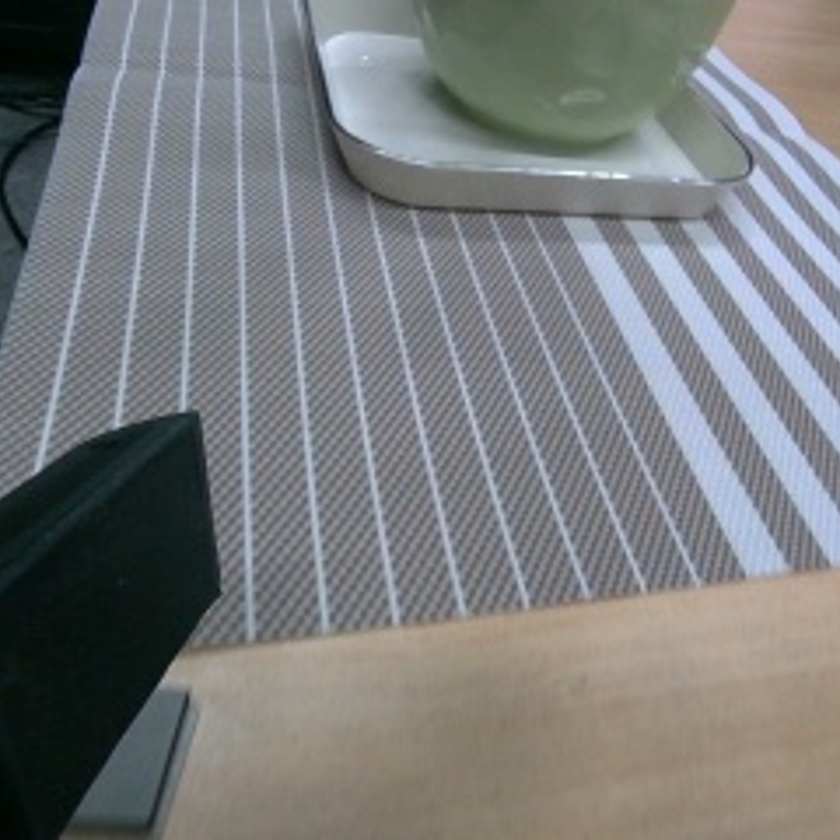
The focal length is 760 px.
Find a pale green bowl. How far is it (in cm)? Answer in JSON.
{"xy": [561, 68], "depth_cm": 24.5}
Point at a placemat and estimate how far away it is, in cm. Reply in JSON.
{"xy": [544, 411], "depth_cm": 19.0}
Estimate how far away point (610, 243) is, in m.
0.251
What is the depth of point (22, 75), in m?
1.383
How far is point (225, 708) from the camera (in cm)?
12.6
